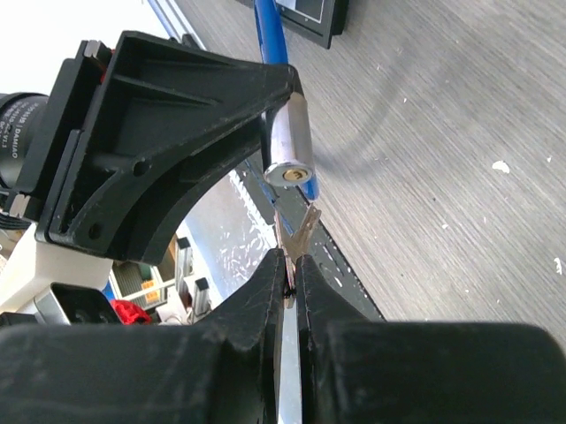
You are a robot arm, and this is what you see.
measured depth of pixel column 11, row 282 (inches) = 6.8
pixel column 253, row 162 distance from viewpoint (inches) = 19.8
pixel column 146, row 28 camera depth (inches) = 29.3
pixel column 375, row 260 observed depth (inches) = 13.8
est. distance pixel column 20, row 113 to pixel column 146, row 28 (inches) = 25.6
